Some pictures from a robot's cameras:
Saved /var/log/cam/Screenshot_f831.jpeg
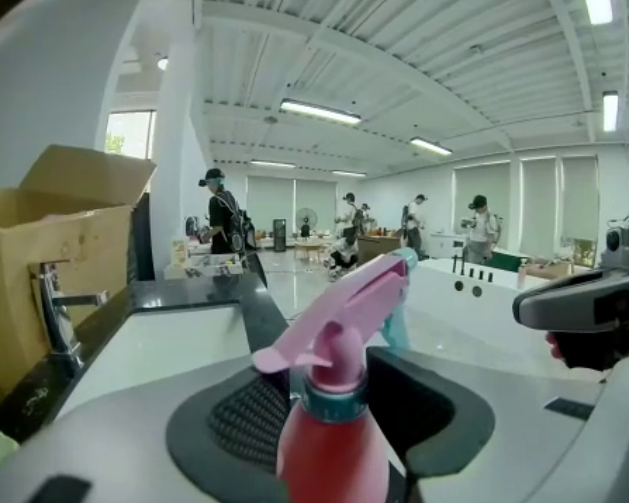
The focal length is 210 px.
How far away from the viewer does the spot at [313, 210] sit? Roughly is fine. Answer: Approx. 4.2 metres.
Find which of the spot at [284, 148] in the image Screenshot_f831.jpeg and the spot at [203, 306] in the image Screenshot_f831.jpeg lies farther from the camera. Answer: The spot at [284, 148] in the image Screenshot_f831.jpeg.
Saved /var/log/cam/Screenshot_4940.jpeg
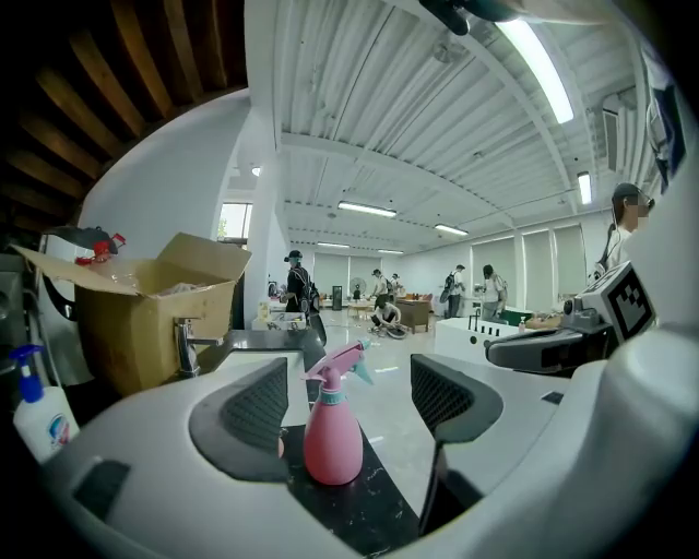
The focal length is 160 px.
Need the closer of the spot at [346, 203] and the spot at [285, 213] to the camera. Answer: The spot at [346, 203].
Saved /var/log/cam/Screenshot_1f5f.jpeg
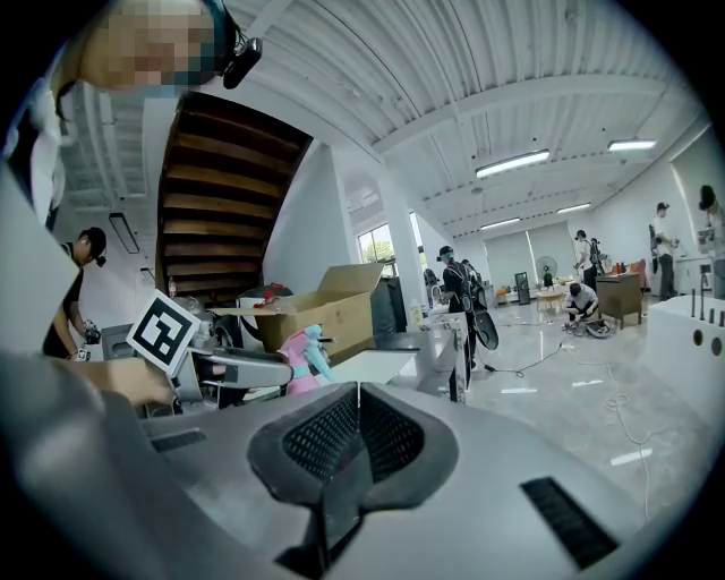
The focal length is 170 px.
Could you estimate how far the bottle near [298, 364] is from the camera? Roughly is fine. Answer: Approx. 0.2 metres.
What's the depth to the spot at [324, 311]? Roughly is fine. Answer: Approx. 0.8 metres.
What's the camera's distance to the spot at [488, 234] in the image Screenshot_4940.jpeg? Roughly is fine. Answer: Approx. 3.7 metres.
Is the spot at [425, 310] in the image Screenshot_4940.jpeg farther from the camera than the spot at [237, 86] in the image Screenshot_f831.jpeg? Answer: Yes.
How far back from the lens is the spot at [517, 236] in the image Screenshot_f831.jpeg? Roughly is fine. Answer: Approx. 3.2 metres.
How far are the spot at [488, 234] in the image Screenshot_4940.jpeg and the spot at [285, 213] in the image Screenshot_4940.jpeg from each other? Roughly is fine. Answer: Approx. 5.2 metres.
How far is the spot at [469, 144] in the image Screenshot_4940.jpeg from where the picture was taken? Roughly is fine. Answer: Approx. 1.4 metres.
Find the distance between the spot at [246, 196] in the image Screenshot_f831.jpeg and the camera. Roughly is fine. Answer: Approx. 4.2 metres.
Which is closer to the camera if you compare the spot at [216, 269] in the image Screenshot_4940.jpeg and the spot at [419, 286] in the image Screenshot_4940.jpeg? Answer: The spot at [216, 269] in the image Screenshot_4940.jpeg.
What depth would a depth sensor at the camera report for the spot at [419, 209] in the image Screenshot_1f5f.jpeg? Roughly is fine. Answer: Approx. 2.8 metres.
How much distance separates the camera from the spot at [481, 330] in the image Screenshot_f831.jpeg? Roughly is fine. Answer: Approx. 1.6 metres.
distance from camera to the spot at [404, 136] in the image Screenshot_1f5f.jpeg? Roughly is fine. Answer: Approx. 1.4 metres.
